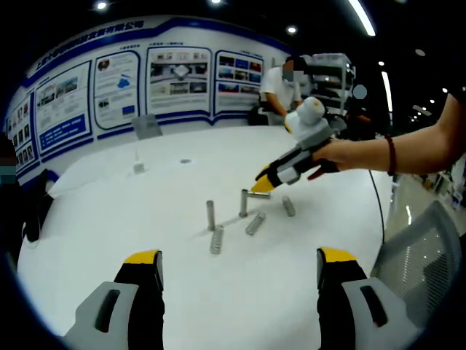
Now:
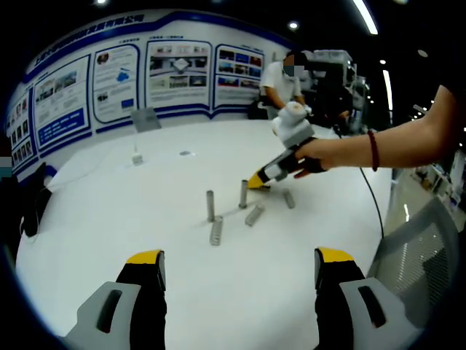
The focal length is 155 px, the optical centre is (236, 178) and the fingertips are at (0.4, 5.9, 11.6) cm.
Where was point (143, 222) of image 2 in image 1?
[143, 230]
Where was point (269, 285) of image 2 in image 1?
[270, 293]
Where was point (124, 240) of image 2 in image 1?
[124, 247]
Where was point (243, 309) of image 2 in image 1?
[244, 316]
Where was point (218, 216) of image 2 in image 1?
[219, 225]
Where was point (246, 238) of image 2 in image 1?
[247, 247]
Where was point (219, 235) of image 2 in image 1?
[219, 244]
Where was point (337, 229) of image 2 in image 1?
[339, 235]
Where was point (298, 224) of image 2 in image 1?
[299, 232]
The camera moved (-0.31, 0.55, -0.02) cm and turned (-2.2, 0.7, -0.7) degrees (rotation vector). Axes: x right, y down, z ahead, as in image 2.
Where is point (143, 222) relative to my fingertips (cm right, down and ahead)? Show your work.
In image 1: (143, 230)
Lens distortion: too large to triangulate
Estimated depth: about 23.8 cm
Right of the camera: about -17.2 cm
Down from the camera: about 7.9 cm
From the fingertips = (right, down, depth) - fingertips = (-17.2, 7.9, 23.8) - (0.4, 5.9, 11.6) = (-17.6, 2.0, 12.2) cm
If I closed now, would that point be between the fingertips? no
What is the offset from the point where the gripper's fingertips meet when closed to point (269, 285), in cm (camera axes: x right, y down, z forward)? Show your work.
In image 1: (270, 293)
Lens distortion: too large to triangulate
Estimated depth: about 16.0 cm
Right of the camera: about 4.2 cm
Down from the camera: about 13.6 cm
From the fingertips = (right, down, depth) - fingertips = (4.2, 13.6, 16.0) - (0.4, 5.9, 11.6) = (3.8, 7.7, 4.4) cm
If I closed now, would that point be between the fingertips? no
